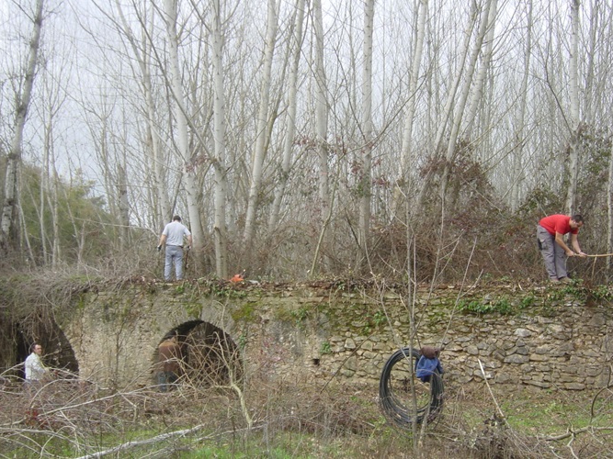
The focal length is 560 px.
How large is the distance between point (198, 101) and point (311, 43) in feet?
15.8

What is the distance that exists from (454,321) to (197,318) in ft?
15.6

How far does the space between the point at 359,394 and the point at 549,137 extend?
12785 millimetres

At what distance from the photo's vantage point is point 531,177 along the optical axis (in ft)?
65.0

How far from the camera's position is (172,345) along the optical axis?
10322 mm

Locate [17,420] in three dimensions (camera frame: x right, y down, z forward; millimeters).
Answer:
(-3352, 2219, 6496)

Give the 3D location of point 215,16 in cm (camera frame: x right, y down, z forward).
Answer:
(-183, -429, 1129)

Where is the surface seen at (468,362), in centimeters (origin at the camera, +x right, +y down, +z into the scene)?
(262, 215, 913)

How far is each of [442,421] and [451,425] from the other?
156mm

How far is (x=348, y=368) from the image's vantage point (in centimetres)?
964

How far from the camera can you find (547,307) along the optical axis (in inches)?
354

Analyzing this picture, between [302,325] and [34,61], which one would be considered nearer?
[302,325]

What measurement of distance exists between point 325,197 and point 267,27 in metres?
3.88

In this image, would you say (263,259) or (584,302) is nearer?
(584,302)

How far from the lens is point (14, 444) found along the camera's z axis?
6.32m

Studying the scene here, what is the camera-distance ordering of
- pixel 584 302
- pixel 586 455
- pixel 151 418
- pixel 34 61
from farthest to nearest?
pixel 34 61 > pixel 584 302 > pixel 151 418 > pixel 586 455

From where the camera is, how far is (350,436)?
6999 millimetres

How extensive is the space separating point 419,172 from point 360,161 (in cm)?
132

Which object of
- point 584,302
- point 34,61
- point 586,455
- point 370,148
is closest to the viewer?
point 586,455

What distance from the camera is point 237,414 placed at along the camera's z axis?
6890 mm

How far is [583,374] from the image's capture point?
340 inches

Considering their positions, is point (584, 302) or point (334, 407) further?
point (584, 302)

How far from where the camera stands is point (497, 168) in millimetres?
20368
